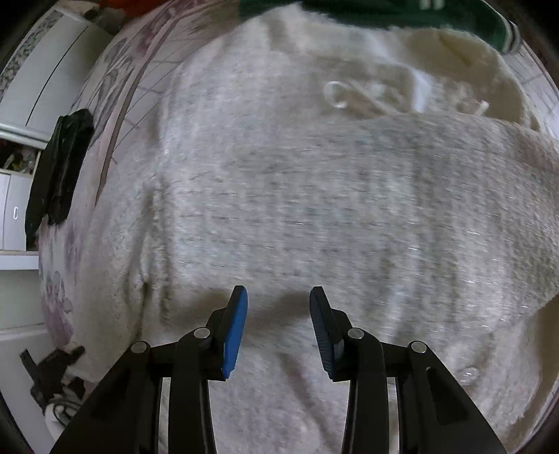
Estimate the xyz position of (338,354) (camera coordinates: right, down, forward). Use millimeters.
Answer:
(21, 43, 68)

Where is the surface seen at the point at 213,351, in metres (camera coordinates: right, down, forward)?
(-0.025, 0.044, 0.071)

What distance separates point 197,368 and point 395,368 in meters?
0.071

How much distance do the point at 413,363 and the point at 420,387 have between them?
0.012 metres

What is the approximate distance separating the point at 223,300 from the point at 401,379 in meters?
0.108

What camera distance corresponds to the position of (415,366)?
5.6 centimetres

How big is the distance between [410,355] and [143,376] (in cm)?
9.5

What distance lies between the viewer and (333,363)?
6.7cm

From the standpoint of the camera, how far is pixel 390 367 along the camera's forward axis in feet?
0.204

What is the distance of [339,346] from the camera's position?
0.069 metres

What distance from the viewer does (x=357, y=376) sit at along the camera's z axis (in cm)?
5.5

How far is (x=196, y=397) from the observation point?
45 millimetres

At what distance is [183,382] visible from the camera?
5.1cm

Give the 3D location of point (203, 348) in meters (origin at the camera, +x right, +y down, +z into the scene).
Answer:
(-0.029, 0.043, 0.070)

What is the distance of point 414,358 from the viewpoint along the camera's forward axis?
0.059m

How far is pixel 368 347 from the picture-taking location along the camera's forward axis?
66mm
